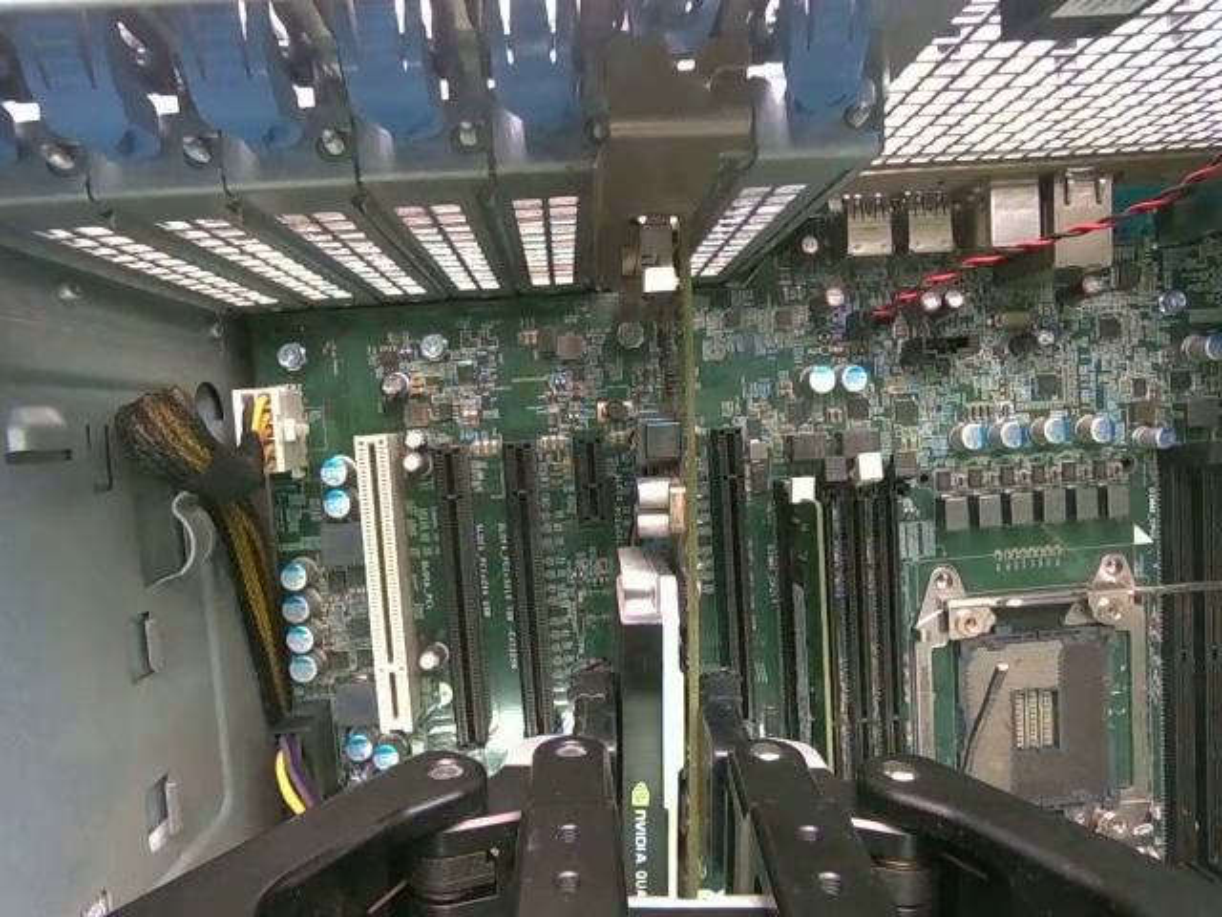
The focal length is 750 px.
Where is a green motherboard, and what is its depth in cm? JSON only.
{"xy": [535, 383], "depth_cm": 22.4}
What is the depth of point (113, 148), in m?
0.105
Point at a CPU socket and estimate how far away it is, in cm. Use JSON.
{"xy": [1032, 707], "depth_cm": 23.6}
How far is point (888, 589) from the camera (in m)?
0.230
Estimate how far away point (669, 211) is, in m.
0.139
